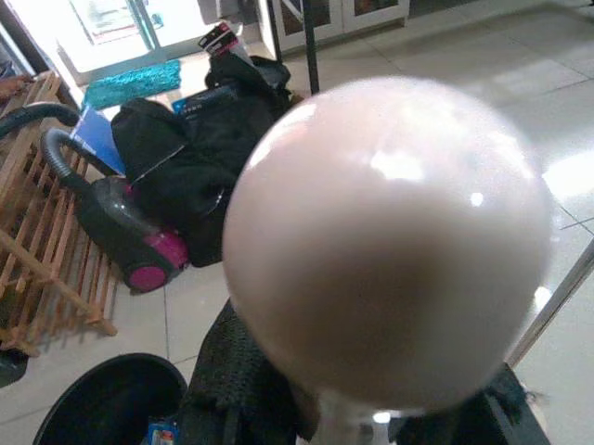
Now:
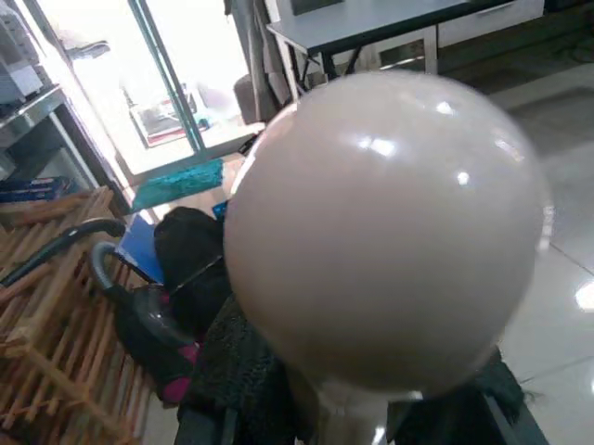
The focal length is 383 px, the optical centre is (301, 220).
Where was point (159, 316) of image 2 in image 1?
[122, 206]
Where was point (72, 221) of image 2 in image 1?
[18, 104]
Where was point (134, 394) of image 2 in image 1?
[101, 279]
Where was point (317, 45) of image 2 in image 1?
out of view
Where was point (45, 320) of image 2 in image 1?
[3, 199]
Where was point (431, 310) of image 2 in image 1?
on the gripper
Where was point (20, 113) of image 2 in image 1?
out of view
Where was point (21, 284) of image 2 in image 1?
out of view
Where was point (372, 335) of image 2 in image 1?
on the gripper
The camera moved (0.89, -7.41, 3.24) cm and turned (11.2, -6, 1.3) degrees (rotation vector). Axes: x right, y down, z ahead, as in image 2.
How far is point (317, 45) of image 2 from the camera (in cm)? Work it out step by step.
Match in image 1: out of view, so can't triangulate
Depth by eye ≈ 82.9 cm
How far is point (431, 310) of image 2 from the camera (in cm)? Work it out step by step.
Match in image 1: it moves with the camera, so can't triangulate
Depth by eye ≈ 5.0 cm
